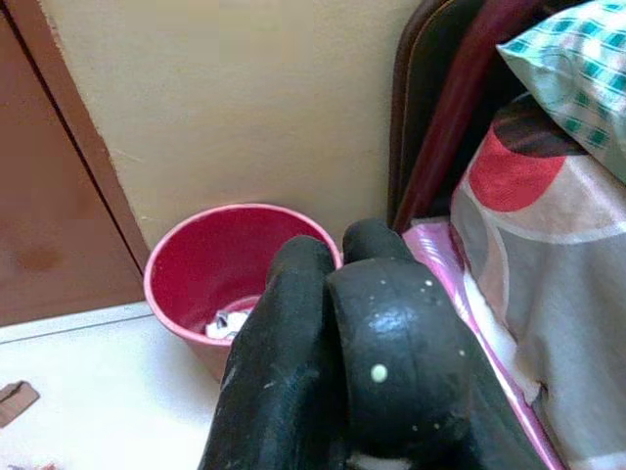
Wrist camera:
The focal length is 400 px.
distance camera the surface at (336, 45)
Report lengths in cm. 51.4 cm.
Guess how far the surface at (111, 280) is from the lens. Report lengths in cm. 77.6 cm.
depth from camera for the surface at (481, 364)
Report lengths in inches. 3.0 in.
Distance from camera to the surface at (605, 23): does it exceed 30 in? No.
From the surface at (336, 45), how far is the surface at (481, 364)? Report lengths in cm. 51.1 cm.
